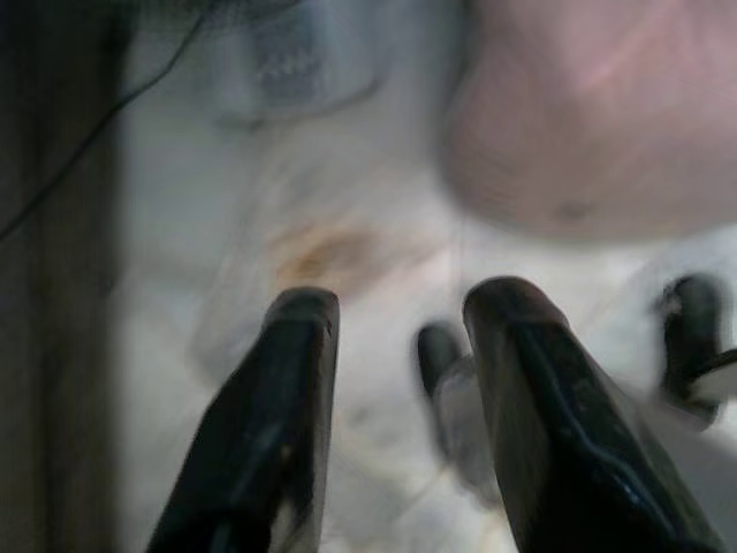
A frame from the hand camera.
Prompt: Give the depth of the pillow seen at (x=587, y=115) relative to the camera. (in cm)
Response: ~35.9 cm.

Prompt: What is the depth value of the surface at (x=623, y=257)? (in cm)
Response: ~60.1 cm.

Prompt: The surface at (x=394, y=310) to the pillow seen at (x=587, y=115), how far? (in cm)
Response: ~33.9 cm.

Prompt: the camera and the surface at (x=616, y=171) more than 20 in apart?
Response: Nope.

